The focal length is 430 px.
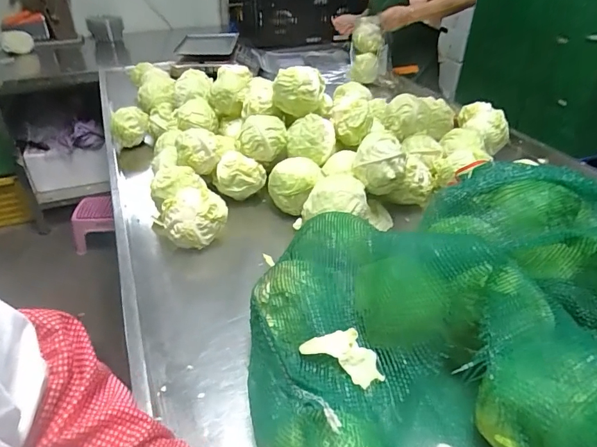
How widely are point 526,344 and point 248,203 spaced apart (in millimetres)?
662

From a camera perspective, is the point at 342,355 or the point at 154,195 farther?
the point at 154,195

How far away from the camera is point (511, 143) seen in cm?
106.8

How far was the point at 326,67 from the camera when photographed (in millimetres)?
1651

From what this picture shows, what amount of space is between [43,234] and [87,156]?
446 millimetres

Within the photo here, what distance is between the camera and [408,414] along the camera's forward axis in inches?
22.15

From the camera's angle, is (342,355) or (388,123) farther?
(388,123)

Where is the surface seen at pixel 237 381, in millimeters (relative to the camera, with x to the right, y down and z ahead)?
(-88, 227, 610)

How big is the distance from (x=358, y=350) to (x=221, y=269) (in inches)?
16.03

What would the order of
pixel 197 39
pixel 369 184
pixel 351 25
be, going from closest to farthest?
pixel 369 184
pixel 351 25
pixel 197 39

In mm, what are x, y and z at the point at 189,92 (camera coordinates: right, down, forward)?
(-284, -341, 1097)

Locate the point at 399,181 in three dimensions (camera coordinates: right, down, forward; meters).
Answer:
(0.198, -0.082, 0.852)

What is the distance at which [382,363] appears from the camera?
53.1cm

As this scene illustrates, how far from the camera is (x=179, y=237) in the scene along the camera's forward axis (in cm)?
81.0

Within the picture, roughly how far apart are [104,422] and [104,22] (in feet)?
7.160

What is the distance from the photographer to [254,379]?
52.0 centimetres

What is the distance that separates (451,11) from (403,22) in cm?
12.8

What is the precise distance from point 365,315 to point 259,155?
19.10 inches

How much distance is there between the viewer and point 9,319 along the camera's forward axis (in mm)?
284

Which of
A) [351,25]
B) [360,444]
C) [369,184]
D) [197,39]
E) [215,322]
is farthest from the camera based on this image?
[197,39]

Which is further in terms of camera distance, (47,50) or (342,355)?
(47,50)

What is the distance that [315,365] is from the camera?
1.693 feet

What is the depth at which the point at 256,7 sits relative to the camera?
1702 mm
